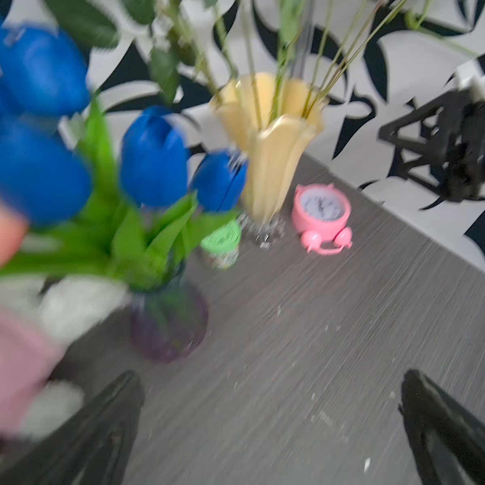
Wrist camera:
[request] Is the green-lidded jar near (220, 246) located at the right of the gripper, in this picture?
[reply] No.
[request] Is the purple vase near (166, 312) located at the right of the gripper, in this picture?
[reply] No.
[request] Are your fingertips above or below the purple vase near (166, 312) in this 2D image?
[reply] Below.
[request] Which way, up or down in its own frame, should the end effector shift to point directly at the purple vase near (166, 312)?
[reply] Down.
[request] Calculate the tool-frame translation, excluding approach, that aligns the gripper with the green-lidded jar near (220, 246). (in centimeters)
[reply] Left by 6.9 cm; down by 11.1 cm.
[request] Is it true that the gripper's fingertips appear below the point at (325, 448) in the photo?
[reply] No.
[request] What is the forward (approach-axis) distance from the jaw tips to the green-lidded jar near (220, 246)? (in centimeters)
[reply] 29.1 cm.
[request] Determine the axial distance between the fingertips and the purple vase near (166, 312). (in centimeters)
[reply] 15.6 cm.
